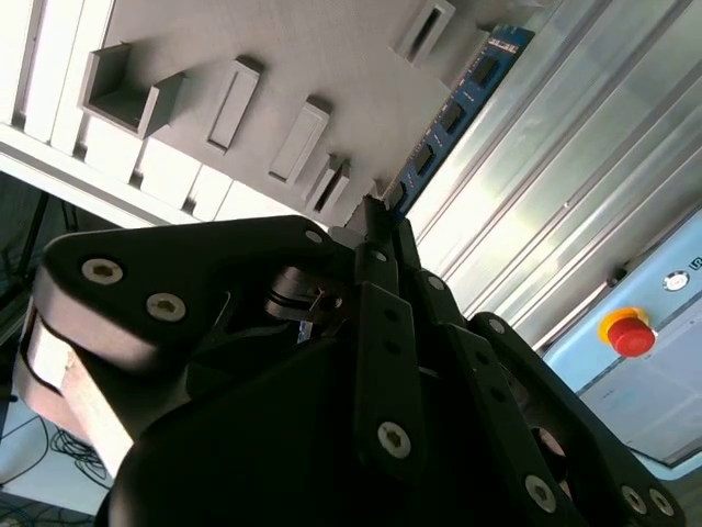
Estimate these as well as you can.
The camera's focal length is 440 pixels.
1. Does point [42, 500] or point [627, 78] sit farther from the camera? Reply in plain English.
Of point [42, 500] and point [627, 78], the more remote from the camera is point [42, 500].
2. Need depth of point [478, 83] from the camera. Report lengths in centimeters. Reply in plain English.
Seen from the camera, point [478, 83] lies at a depth of 14.1 cm.
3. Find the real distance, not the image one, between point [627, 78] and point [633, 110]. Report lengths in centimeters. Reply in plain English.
The Euclidean distance from point [627, 78] to point [633, 110] measures 2.2 cm.
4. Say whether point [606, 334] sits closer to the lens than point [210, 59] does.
No
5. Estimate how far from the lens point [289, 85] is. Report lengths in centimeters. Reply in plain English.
The distance between the camera and point [289, 85] comes out to 26.5 cm.
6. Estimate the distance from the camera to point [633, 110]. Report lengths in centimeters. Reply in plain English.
Relative to the camera, point [633, 110] sits at a depth of 27.8 cm.
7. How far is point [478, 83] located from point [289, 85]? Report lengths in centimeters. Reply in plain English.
The distance separating point [478, 83] and point [289, 85] is roughly 15.6 cm.
